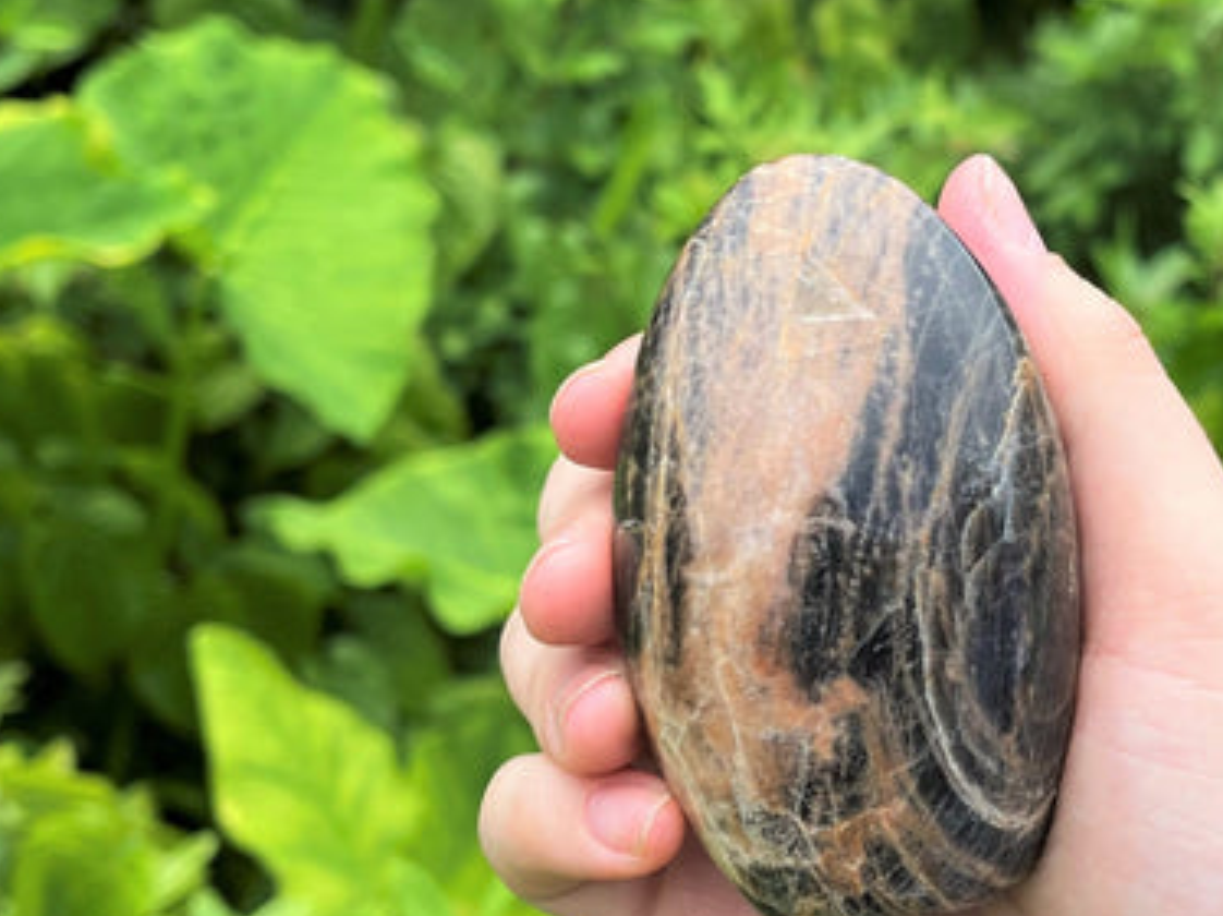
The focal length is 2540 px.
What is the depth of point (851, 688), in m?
0.672
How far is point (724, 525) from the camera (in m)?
0.668
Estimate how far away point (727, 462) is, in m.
0.668
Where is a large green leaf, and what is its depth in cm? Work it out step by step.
Pixel: (289, 204)
Edge pixels: (188, 31), (397, 400)
Size in pixels = √((397 - 188)² + (400 - 31)²) = 424 px
Physical size ≈ 18.0 cm
Depth = focal length × physical size / size in pixels = 2540 × 18.0 / 424 = 107.8 cm
